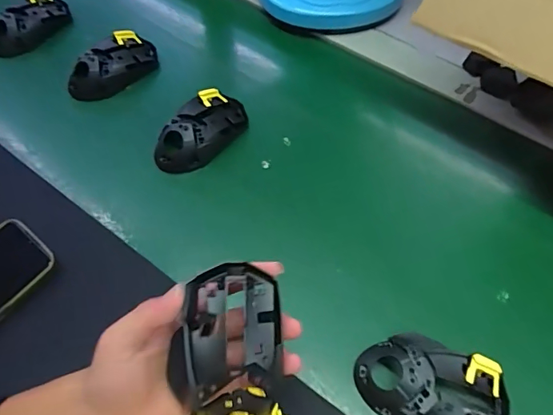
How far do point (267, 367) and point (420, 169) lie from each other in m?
0.30

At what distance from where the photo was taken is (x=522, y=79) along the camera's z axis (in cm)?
51.5

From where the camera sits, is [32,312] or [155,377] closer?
[155,377]

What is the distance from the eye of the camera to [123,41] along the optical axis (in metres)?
0.56

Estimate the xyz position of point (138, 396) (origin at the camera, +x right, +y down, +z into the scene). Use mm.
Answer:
(-90, 123, 296)

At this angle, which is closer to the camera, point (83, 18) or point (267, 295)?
point (267, 295)

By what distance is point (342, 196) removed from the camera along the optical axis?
0.49 m

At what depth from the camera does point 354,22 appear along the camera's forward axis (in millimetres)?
578

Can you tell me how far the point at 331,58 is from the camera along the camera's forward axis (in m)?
0.58

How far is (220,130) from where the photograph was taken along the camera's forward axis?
0.50 m

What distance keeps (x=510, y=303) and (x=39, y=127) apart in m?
0.61

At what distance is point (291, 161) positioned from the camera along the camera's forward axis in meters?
0.51

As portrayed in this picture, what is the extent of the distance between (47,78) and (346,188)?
1.387 ft

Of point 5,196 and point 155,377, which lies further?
point 5,196

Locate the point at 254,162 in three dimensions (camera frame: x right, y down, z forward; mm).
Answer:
(-24, -50, 503)

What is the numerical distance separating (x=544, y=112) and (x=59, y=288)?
53.7cm

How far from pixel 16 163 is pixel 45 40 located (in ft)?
0.65

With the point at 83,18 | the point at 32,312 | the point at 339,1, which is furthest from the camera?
the point at 83,18

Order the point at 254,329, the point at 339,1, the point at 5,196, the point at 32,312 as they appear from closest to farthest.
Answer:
the point at 254,329 < the point at 32,312 < the point at 5,196 < the point at 339,1

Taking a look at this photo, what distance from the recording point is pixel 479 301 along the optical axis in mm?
423

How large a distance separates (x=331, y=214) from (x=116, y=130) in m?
0.31

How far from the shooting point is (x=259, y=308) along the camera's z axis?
286 mm

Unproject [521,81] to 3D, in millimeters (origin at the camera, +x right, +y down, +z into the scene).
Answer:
(274, -141, 515)
